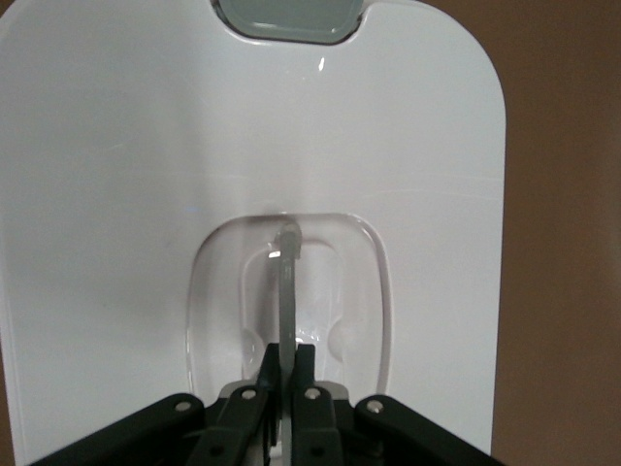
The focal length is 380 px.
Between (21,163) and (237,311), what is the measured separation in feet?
0.34

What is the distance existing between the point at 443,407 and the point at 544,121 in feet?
1.13

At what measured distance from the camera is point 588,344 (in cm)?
44.2

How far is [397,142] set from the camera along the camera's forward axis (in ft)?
0.60

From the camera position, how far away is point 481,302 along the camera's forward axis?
20.0cm

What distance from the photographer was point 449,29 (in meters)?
0.18

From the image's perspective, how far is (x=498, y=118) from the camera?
19.2 cm

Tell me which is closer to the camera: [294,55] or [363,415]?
[363,415]

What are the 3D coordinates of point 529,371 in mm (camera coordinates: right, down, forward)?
(243, 151, 421)

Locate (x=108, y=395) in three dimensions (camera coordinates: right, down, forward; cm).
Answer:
(-9.0, 6.9, 16.3)

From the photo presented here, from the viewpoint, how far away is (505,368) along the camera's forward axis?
412 millimetres

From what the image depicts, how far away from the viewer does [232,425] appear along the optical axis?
0.10 m

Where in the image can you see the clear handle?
[288,291]

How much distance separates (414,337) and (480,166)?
94 mm

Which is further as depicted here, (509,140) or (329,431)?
(509,140)

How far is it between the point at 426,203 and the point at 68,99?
0.16m

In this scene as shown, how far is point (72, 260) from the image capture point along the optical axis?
15.3cm

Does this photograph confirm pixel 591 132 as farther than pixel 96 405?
Yes
